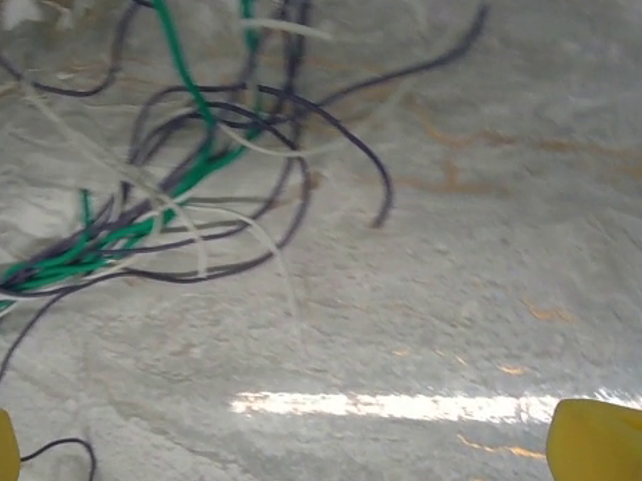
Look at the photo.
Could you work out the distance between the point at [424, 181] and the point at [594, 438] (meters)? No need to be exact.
0.10 m
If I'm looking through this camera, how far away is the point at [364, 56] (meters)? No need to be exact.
0.18 m
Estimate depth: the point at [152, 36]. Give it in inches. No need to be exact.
8 in
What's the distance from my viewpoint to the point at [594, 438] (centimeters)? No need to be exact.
9 cm
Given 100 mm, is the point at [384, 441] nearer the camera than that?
nope
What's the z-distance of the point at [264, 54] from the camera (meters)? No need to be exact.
0.19 m
